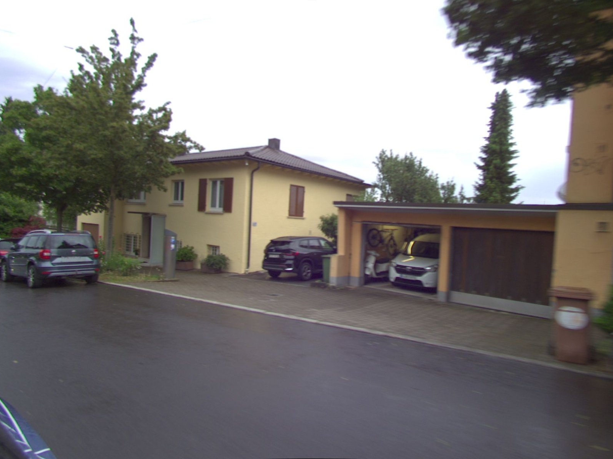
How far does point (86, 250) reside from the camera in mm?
11828

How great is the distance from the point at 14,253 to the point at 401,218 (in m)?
12.2

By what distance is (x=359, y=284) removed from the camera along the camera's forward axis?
12524 mm

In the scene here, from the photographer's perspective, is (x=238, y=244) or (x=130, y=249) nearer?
(x=238, y=244)

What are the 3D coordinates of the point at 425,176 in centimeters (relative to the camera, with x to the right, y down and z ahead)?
(690, -298, 2198)

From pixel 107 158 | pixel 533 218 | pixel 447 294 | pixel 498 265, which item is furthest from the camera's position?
pixel 107 158

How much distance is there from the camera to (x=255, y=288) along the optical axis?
40.6ft

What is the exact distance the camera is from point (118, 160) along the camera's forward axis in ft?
48.1

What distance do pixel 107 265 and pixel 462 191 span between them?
17676mm

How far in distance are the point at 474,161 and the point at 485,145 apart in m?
1.31

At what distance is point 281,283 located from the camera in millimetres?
13558

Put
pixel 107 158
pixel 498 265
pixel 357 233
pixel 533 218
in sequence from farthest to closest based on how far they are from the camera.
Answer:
pixel 107 158, pixel 357 233, pixel 498 265, pixel 533 218

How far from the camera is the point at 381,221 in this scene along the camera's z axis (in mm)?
12140

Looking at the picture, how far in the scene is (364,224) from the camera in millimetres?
12556

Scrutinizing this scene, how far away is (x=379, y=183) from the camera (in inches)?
918

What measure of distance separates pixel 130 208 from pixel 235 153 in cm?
771

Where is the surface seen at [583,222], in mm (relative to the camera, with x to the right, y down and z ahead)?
(5845, -134, 7933)

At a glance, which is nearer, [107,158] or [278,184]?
[107,158]

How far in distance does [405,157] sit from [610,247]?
1552 centimetres

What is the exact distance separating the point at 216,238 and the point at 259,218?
220 centimetres

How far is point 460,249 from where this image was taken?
1068 cm

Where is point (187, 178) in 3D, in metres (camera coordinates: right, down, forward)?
(-5.84, -2.44, 18.89)

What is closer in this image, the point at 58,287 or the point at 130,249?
the point at 58,287
